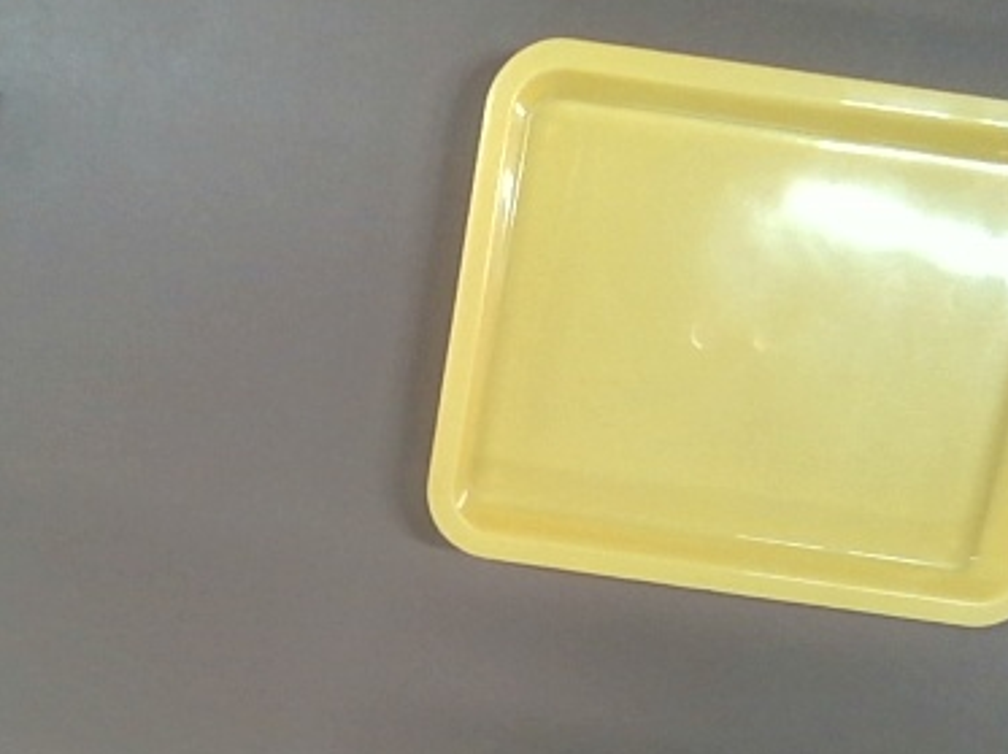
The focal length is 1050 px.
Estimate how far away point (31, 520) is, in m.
0.59
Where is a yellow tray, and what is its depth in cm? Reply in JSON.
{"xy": [785, 331], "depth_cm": 55.5}
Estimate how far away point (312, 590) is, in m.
0.59
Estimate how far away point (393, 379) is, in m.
0.57
